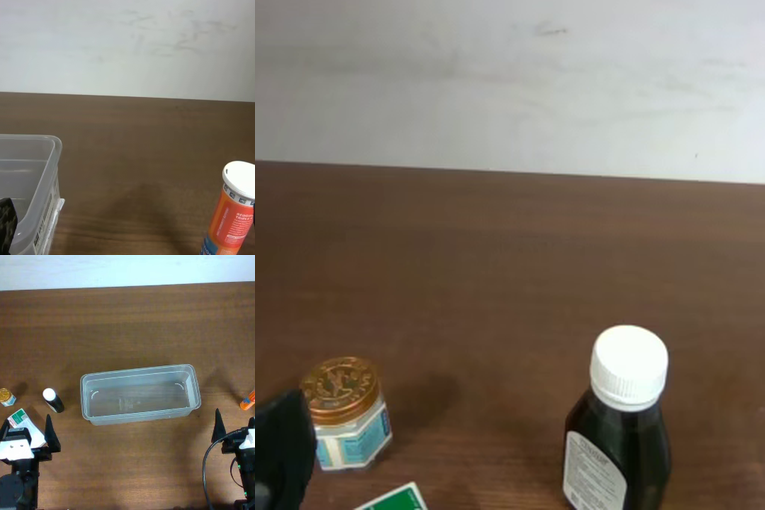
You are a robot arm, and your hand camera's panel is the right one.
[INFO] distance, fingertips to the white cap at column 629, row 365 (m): 0.096
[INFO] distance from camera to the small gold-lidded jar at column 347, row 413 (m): 0.241
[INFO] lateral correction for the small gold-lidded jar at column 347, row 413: left
